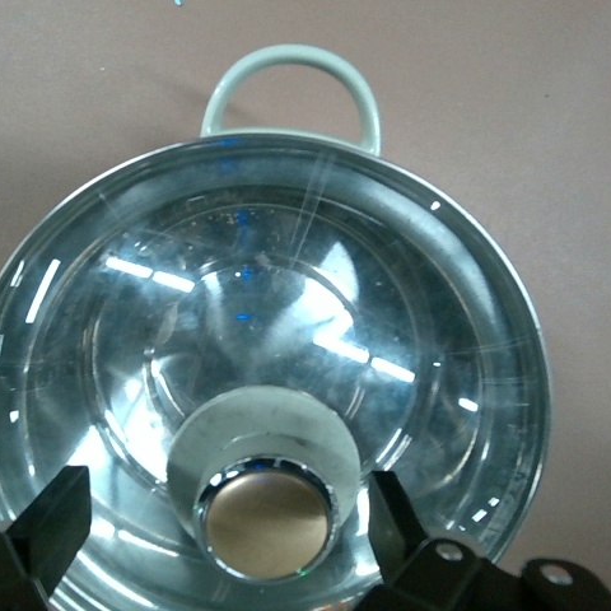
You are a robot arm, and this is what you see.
offset fingertips→the lid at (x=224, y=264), gripper frame, all three axes
Round it.

Head 0.01 meters left, 0.08 meters up and 0.10 meters forward.

